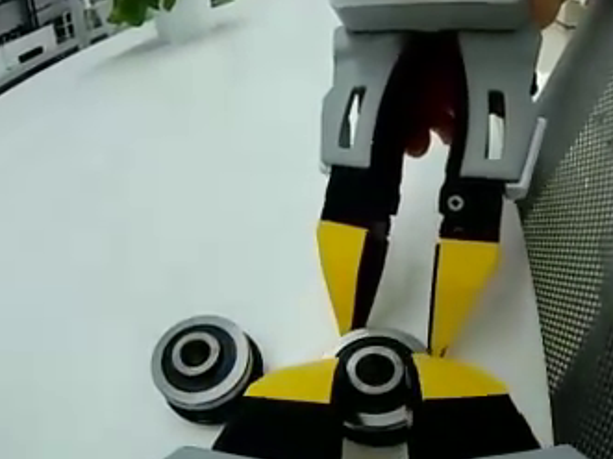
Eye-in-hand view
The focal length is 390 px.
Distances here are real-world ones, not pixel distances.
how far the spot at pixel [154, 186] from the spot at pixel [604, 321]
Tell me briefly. 30.2 cm or so.
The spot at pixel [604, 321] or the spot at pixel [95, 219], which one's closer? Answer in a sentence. It looks like the spot at pixel [604, 321] is nearer.
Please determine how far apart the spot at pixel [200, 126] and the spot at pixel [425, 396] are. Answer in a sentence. It comes to 33.4 cm.
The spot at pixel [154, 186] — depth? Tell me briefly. 28.6 cm or so.
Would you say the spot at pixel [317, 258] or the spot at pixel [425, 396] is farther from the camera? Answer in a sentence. The spot at pixel [317, 258] is the farther one.
